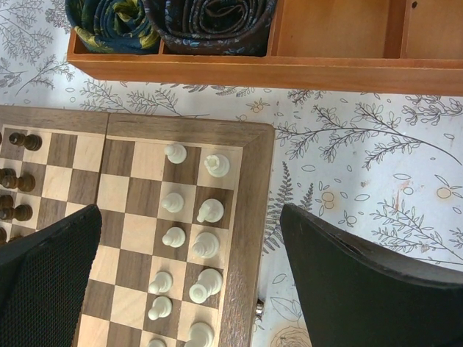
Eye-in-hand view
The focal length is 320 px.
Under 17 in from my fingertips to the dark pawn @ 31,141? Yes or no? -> yes
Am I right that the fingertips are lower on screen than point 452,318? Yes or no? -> no
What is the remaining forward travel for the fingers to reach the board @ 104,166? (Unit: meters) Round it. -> approximately 0.10 m
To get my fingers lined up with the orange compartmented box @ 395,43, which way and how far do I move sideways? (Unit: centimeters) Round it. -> right 14 cm
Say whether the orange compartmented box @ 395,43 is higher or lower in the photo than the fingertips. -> higher
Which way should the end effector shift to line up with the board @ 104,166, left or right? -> left
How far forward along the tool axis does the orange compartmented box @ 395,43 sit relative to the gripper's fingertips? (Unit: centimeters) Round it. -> approximately 13 cm
